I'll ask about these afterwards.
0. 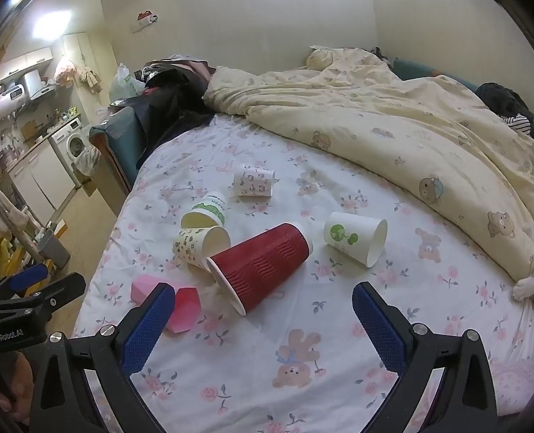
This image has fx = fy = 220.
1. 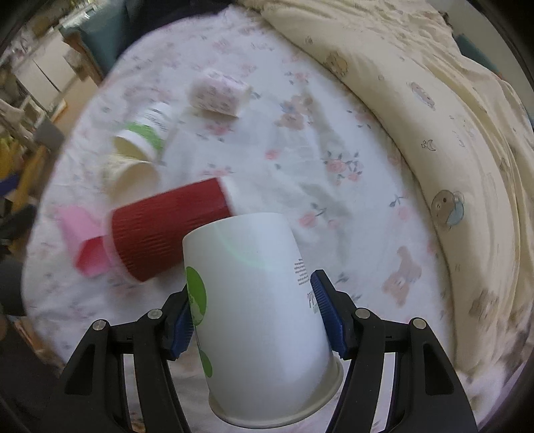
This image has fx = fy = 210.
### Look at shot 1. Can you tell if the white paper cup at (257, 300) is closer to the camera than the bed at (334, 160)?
yep

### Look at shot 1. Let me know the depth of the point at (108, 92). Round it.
31 cm

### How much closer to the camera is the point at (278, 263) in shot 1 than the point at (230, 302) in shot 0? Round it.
21 cm

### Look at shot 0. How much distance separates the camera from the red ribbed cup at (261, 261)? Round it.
25 cm

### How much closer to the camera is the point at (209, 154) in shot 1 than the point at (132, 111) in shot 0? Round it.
28 cm

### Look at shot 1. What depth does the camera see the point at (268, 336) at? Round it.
6 cm

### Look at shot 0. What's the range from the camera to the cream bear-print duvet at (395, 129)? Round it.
43 cm

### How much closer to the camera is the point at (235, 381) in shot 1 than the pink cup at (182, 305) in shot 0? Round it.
19 cm

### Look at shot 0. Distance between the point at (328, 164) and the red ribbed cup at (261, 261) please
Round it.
32 cm

